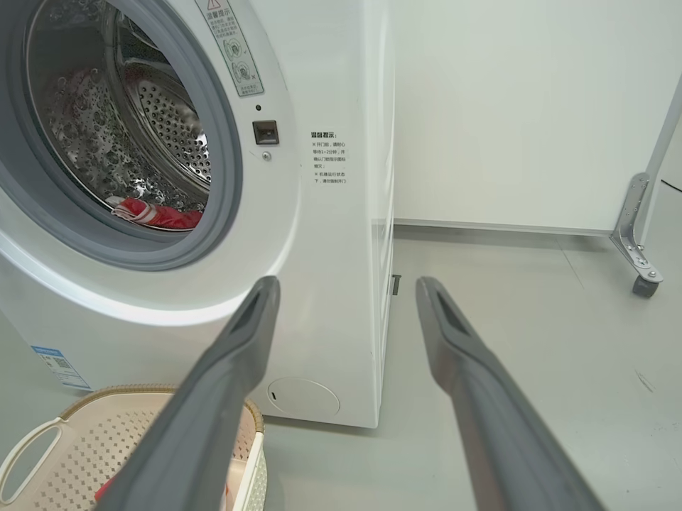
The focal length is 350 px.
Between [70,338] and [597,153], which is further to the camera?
[597,153]

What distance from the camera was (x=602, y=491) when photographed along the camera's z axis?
0.461m

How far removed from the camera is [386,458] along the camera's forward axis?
1.668 feet

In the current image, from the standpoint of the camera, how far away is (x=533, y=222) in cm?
89.0

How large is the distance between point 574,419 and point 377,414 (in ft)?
1.052

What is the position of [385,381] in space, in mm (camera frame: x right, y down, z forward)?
(78, 222, 619)

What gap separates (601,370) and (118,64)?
1.027 m

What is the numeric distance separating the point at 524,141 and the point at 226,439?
2.885ft

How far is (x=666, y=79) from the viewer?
0.648 m

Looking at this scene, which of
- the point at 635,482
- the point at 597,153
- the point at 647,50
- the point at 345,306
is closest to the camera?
the point at 345,306

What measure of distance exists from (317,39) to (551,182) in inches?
30.23

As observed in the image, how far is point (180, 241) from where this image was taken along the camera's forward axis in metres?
0.391

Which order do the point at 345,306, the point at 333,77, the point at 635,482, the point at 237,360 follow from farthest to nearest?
the point at 635,482 > the point at 345,306 > the point at 333,77 > the point at 237,360

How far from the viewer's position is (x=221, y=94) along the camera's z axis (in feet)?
0.959

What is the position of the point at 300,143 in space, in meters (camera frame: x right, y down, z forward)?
(-0.034, -0.092, 0.286)

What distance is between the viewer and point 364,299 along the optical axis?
14.66 inches

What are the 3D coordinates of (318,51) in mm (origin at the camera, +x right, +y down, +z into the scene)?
(-16, -146, 247)

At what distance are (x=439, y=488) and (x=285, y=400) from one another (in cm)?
24.1

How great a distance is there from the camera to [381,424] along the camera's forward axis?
0.553 metres

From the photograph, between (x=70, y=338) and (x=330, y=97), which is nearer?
(x=330, y=97)

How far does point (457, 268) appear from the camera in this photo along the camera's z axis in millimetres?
883

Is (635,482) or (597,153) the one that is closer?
(635,482)

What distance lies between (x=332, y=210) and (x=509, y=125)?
63.0 centimetres
